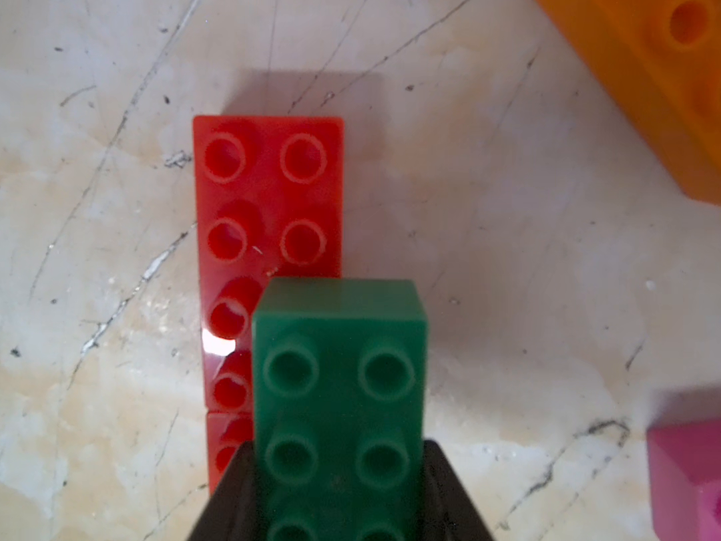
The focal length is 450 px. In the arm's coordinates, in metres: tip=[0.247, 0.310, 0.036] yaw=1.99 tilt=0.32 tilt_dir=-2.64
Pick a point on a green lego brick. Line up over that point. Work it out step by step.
Green lego brick: pixel (340, 334)
Where the gripper would land: (326, 474)
Error right in the image ≈ 0.002 m
Error up in the image ≈ 0.032 m
Image right, in the arm's axes = (cos(yaw), sin(yaw)) = (cos(1.99), sin(1.99)) = (-0.407, 0.913)
Image up, in the arm's axes = (-sin(yaw), cos(yaw)) = (-0.913, -0.407)
Move = error right × image right + error up × image up = 0.002 × (-0.407, 0.913) + 0.032 × (-0.913, -0.407) = (-0.030, -0.011) m
New position = tip + move = (0.247, 0.310) + (-0.030, -0.011) = (0.217, 0.299) m
Distance to move = √((-0.030)² + (-0.011)²) = 0.032 m
Lined up to begin with (within 0.02 m)? 0.032 ≥ 0.02, so no
